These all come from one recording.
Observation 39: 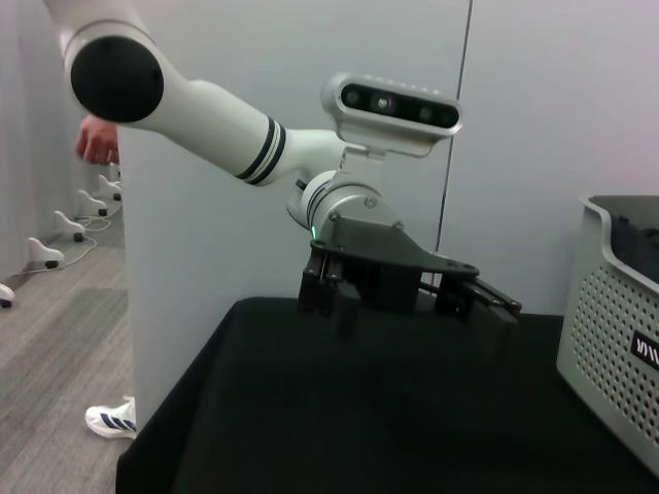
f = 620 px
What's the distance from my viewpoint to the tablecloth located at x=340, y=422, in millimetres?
about 582 millimeters
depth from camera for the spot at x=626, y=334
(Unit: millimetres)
about 553 millimeters
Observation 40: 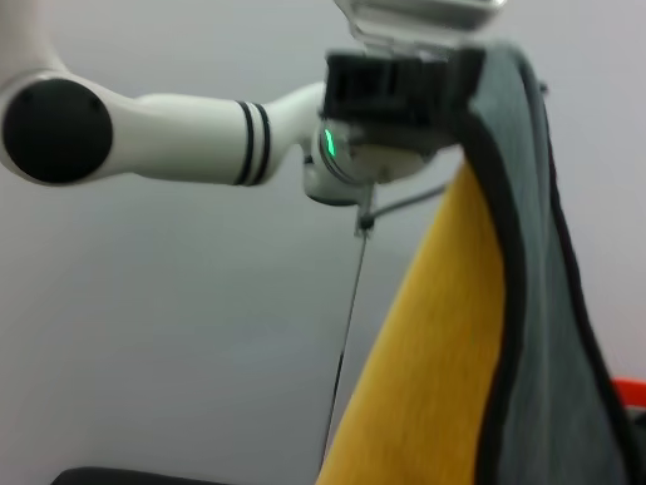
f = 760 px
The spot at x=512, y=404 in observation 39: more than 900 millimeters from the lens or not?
no
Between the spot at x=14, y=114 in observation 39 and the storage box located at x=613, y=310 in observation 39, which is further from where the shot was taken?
the spot at x=14, y=114 in observation 39
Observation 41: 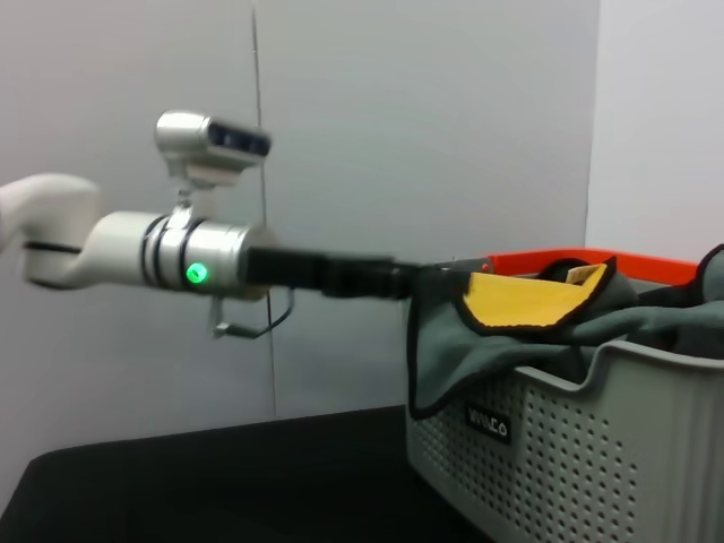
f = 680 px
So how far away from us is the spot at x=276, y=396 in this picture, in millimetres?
about 806 millimeters
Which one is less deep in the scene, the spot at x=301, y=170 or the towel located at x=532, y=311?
the towel located at x=532, y=311
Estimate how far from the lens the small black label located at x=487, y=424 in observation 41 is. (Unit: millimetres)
about 524 millimeters
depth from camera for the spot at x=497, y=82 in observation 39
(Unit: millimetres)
about 738 millimeters
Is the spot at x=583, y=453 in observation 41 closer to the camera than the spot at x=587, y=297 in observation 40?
yes
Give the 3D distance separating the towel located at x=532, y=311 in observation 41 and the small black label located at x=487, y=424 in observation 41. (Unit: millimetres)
about 93 millimeters
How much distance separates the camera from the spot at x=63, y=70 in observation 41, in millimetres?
about 678 millimeters
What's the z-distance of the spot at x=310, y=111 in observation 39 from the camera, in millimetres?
about 751 millimeters
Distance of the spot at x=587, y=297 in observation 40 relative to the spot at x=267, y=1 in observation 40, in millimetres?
about 452 millimeters
